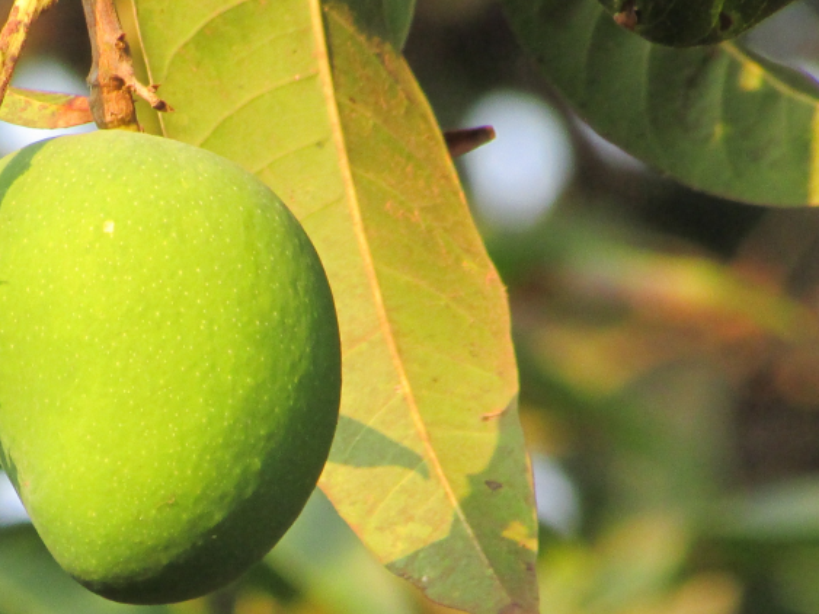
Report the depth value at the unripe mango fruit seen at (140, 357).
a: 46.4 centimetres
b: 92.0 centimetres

a: 46.4 centimetres

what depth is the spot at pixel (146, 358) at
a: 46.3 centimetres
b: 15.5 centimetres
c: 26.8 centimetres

a: 46.3 centimetres

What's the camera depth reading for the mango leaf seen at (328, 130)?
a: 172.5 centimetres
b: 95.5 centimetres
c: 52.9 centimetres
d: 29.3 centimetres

c: 52.9 centimetres

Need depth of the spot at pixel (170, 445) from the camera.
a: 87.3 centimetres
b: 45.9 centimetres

b: 45.9 centimetres

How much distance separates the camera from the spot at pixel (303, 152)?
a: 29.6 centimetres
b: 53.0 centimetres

b: 53.0 centimetres

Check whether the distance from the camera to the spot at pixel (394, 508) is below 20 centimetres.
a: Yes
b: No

b: No

